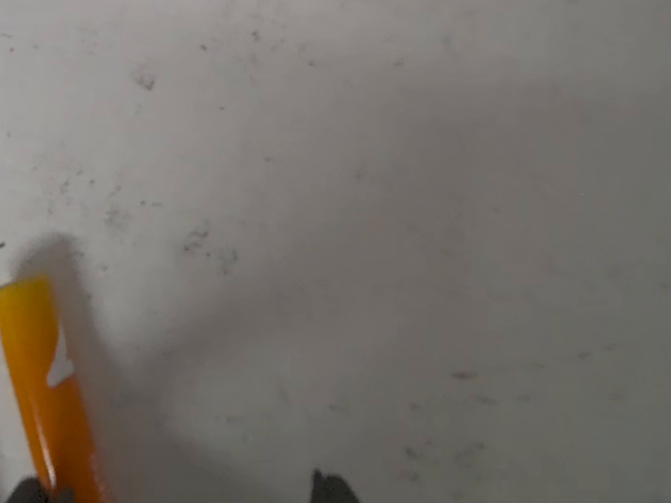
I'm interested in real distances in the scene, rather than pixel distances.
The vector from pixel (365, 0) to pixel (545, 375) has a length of 7 centimetres.
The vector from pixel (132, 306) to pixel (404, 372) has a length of 5 centimetres.
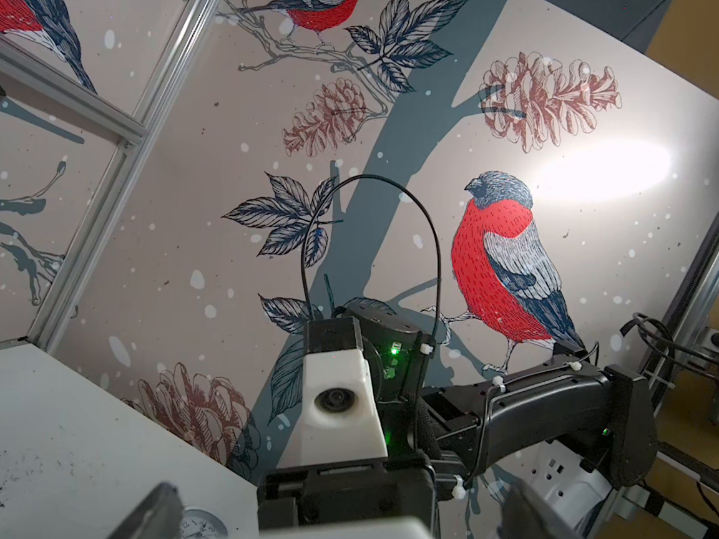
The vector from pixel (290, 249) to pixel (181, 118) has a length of 32 centimetres.
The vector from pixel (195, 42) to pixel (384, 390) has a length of 76 centimetres.
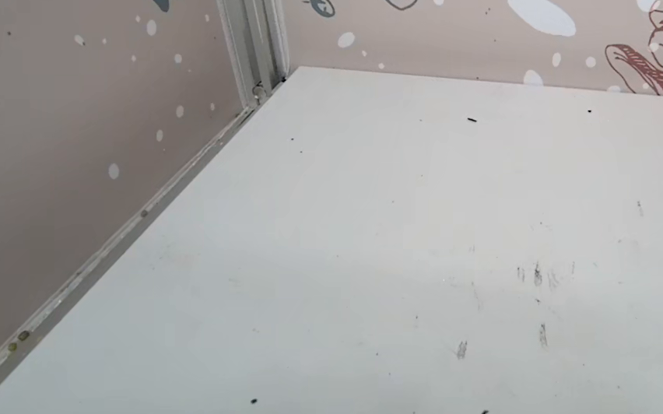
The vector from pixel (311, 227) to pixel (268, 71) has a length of 24 centimetres.
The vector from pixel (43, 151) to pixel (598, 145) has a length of 37 centimetres.
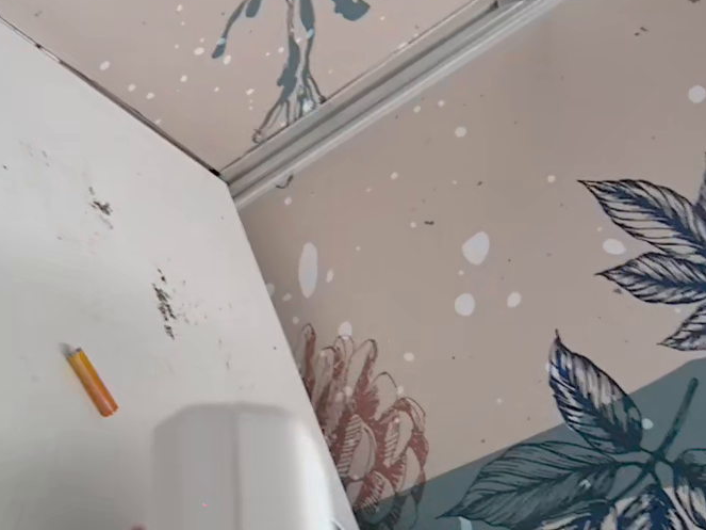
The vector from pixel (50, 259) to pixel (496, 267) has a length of 53 centimetres.
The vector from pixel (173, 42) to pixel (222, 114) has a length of 14 centimetres.
